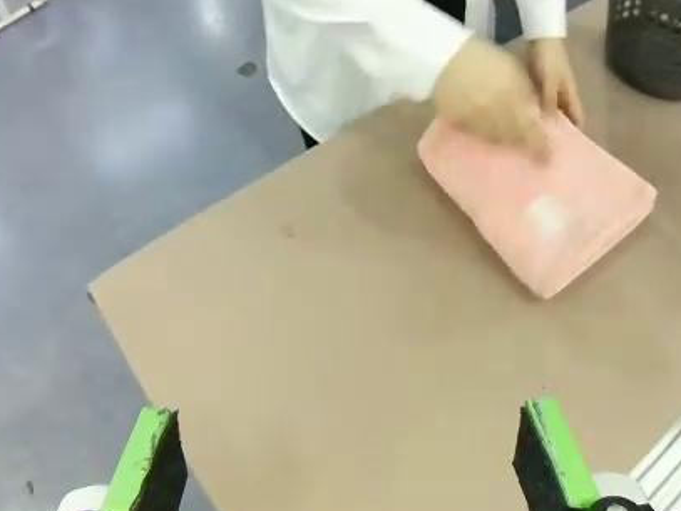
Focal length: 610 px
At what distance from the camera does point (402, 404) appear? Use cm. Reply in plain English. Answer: Relative to the camera, point (402, 404) sits at a depth of 63.8 cm.
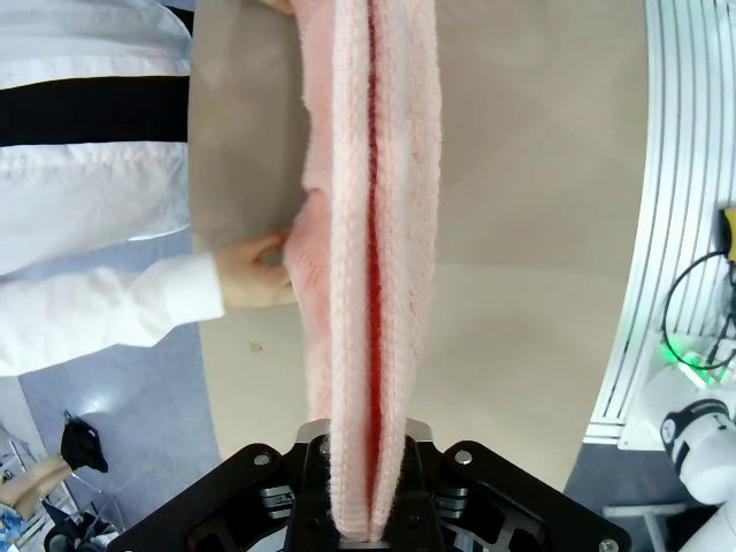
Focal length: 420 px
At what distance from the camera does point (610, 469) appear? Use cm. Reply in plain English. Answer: Relative to the camera, point (610, 469) sits at a depth of 149.2 cm.
